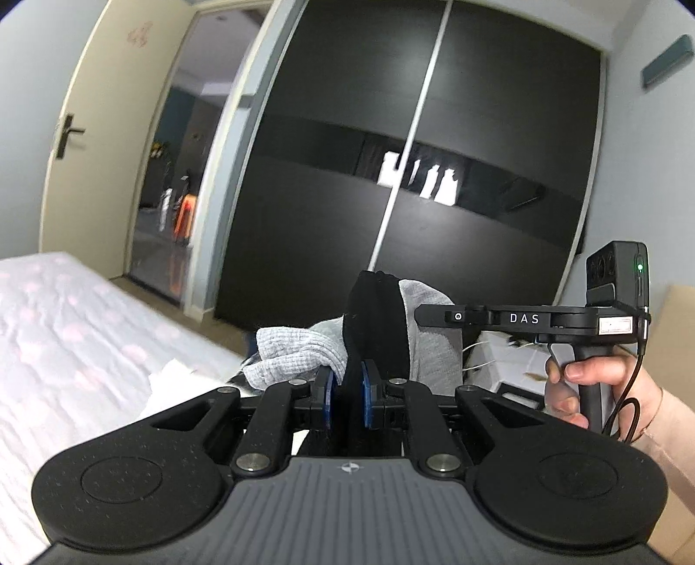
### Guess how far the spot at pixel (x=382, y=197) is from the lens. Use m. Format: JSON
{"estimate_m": 1.56}

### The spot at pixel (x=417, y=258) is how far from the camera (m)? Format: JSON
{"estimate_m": 1.54}

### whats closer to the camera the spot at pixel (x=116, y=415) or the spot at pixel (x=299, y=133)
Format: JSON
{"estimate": "spot at pixel (x=116, y=415)"}

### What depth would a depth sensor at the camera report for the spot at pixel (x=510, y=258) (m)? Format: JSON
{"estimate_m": 1.40}

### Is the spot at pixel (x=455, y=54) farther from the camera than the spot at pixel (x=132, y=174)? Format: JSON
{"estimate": false}

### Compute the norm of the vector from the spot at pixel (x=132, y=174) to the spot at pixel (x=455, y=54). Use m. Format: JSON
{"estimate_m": 2.07}

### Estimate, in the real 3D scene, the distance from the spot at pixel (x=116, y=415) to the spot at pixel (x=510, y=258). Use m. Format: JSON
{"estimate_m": 1.56}

